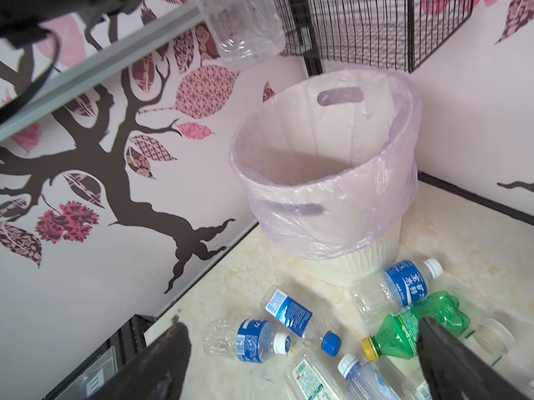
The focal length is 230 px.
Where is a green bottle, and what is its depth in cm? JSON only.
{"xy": [394, 341], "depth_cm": 35.3}
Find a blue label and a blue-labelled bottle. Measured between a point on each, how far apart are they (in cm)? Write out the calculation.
Blue label: pixel (403, 272), depth: about 39.4 cm
Blue-labelled bottle: pixel (308, 325), depth: about 39.7 cm
Gap across the image: about 18.1 cm
Depth gap = 39.7 - 39.4 = 0.3 cm
Total distance = sqrt(gap across the image^2 + depth gap^2) = sqrt(18.1^2 + 0.3^2) = 18.1 cm
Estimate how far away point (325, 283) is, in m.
0.493
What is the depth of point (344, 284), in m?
0.461
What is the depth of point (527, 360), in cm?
33.0
